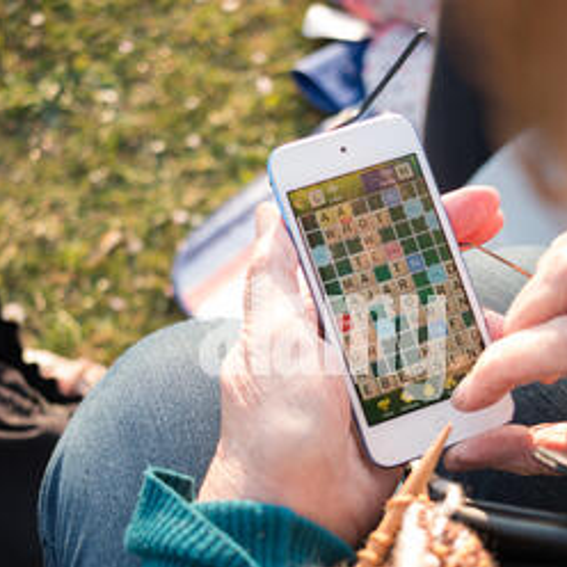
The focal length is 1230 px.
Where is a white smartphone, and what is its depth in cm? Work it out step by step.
Location: (385, 280)
Endpoints: (339, 129), (435, 435)
Size in pixels = √((435 - 339)² + (435 - 129)²) = 321 px
Real size ≈ 12.8 cm
Depth = focal length × real size / size in pixels = 1230 × 12.8 / 321 = 49.0 cm
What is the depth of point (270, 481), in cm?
41.7
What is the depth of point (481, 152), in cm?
67.0
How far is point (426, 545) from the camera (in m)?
0.344
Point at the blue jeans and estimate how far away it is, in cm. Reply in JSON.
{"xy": [186, 444], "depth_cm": 47.7}
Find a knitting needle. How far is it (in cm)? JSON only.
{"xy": [401, 506], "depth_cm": 36.5}
